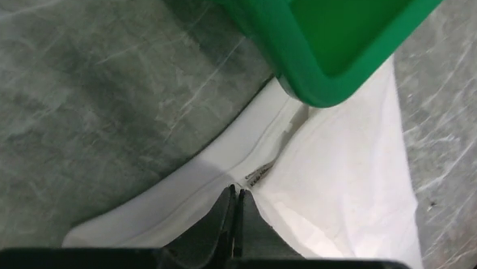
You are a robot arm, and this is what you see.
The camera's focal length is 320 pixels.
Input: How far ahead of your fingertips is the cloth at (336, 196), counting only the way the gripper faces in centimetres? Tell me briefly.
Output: 4.6 cm along the approach axis.
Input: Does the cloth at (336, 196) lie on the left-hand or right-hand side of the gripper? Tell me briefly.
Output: Pretty sure it's right.
